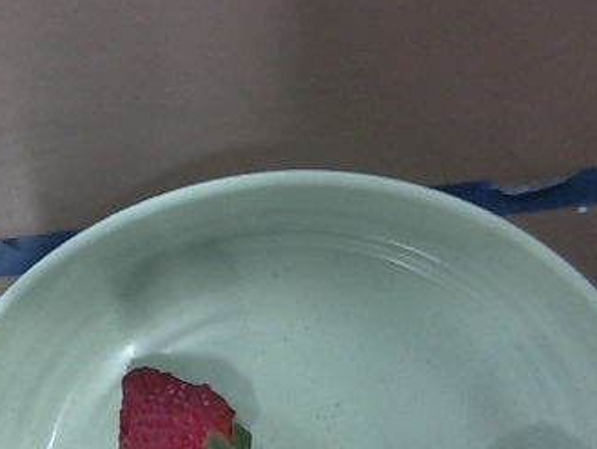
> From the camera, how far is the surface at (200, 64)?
Approx. 20.6 centimetres
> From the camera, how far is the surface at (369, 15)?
Approx. 20.9 centimetres
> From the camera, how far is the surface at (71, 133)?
Approx. 20.5 centimetres
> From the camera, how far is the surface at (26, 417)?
Approx. 20.7 centimetres
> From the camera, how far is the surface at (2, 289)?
Approx. 21.1 centimetres
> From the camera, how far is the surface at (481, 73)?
Approx. 21.5 centimetres
